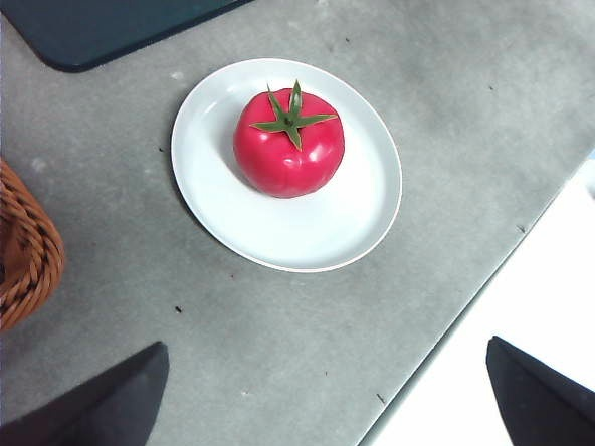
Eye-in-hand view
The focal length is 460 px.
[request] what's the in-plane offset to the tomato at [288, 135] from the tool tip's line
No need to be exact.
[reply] 3 cm left, 3 cm up
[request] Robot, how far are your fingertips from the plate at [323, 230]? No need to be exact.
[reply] 24 cm
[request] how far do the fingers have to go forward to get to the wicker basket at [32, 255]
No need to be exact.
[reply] 11 cm
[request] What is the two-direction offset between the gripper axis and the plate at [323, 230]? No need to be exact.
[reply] 1 cm left, 5 cm down
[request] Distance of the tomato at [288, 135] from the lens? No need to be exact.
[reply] 30 cm
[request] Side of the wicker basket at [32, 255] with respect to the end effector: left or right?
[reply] Left
